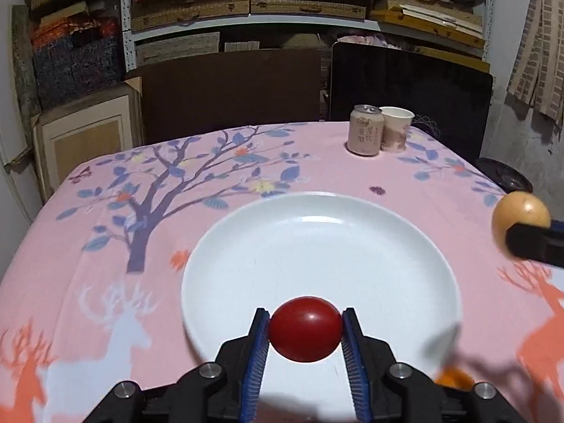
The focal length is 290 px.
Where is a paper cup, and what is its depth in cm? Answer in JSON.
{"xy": [397, 120], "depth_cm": 49.3}
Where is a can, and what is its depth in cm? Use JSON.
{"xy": [366, 120], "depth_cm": 47.7}
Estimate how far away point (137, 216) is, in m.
0.357
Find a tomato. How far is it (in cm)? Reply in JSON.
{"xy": [304, 331], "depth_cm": 10.8}
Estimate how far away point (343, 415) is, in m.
0.161
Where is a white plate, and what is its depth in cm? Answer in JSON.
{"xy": [348, 252], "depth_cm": 31.6}
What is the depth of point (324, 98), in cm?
124.7
